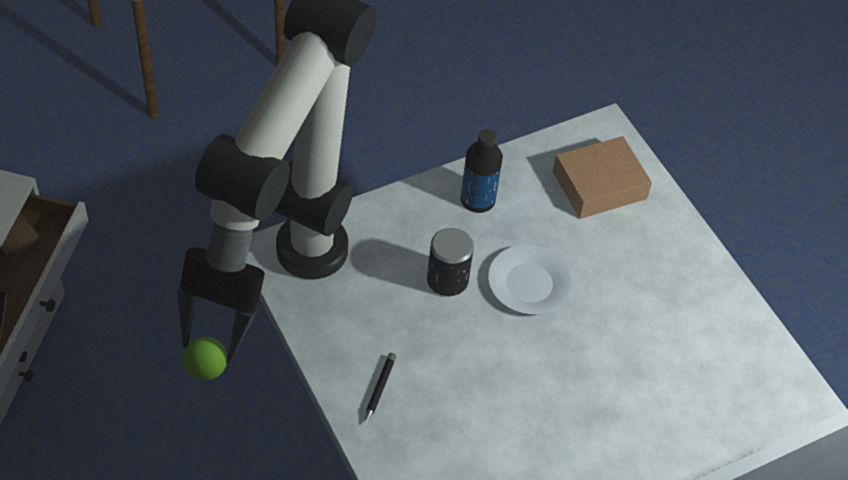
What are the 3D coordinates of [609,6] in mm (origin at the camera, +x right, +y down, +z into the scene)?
(537, -677, 4086)

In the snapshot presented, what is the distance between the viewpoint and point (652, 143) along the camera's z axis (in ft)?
12.431

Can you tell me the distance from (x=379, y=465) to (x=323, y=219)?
41.1cm

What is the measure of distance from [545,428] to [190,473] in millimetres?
1110

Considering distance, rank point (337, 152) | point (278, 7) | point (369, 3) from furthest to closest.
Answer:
point (369, 3) → point (278, 7) → point (337, 152)

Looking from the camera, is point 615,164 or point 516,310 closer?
point 516,310

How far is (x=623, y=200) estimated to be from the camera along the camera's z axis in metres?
2.586

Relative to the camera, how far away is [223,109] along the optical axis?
12.362 feet

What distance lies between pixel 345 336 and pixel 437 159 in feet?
4.507

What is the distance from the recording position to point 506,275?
249.0 centimetres

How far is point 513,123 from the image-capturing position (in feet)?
12.470

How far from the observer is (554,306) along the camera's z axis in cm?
244.3

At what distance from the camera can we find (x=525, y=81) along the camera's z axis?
3894 mm

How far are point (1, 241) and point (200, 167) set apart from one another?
105.6 centimetres

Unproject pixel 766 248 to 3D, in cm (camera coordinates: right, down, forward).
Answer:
(87.5, 2.2, 360.4)

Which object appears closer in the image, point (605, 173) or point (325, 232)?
point (325, 232)

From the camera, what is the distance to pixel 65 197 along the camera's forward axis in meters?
3.565
